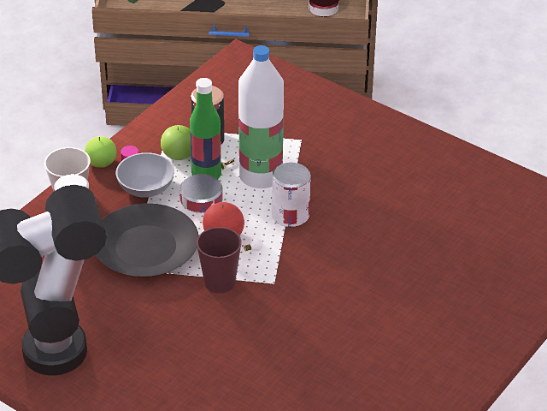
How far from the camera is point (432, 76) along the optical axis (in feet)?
16.502

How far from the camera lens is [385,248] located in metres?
3.154

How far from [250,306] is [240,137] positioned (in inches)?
14.70

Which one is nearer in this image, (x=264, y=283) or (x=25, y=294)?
(x=25, y=294)

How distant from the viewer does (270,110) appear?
10.345ft

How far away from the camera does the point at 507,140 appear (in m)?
4.802

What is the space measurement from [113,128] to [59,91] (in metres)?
0.251

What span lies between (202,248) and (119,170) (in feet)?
1.056

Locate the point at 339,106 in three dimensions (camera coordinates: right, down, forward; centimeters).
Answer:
(14.1, -21.0, 347.9)

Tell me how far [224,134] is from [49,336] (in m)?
0.714

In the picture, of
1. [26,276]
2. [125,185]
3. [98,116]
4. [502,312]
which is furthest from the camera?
[98,116]

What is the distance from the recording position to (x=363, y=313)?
302.3 centimetres

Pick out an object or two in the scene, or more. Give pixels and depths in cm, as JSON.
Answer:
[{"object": "plate", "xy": [148, 240], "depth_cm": 316.0}, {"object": "bowl", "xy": [144, 174], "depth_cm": 330.2}]

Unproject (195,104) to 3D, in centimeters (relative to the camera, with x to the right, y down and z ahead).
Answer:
(-15.8, -20.4, 329.8)

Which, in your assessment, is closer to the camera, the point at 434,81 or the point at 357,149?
the point at 357,149

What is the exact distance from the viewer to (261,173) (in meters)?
3.254

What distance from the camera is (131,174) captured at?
3.293m

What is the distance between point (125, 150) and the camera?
3.322 metres
